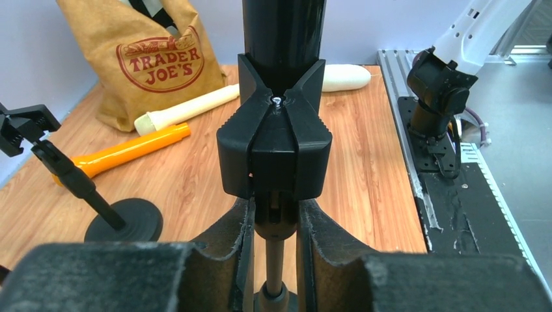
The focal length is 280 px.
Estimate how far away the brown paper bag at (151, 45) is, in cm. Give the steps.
True size ≈ 21.2 cm
Opposite edges: (92, 66), (203, 27)
Apparent size = √((203 - 92)² + (66 - 27)²) = 118 px
Distance = focal length · true size / apparent size = 280 · 21.2 / 118 = 50.3 cm
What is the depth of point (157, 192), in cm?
47.0
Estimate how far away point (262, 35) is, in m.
0.116
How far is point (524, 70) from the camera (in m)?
0.650
